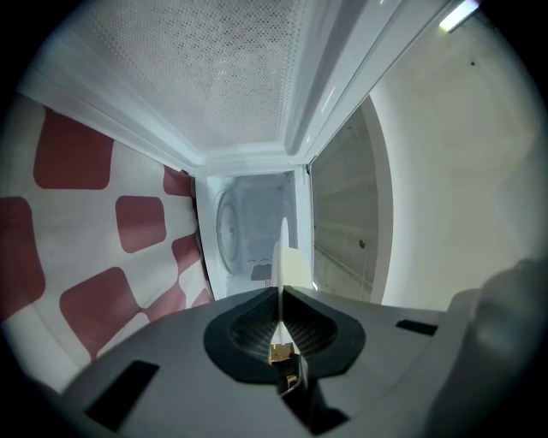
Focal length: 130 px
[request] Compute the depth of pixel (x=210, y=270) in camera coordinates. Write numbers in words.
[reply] twenty-six centimetres
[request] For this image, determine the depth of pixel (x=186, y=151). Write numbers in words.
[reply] fifteen centimetres
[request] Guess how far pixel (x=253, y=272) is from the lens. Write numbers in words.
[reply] thirty-nine centimetres
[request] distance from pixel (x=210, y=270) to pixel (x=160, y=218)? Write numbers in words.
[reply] fifteen centimetres
